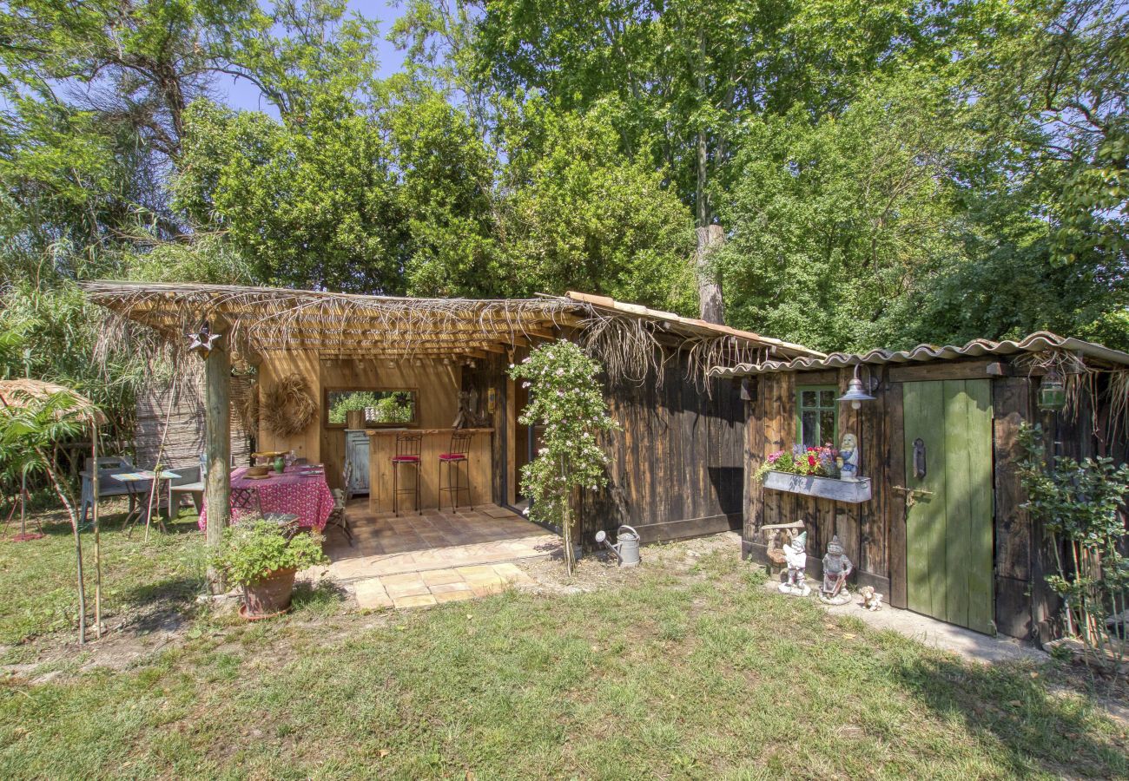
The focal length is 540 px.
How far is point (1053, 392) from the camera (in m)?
3.28
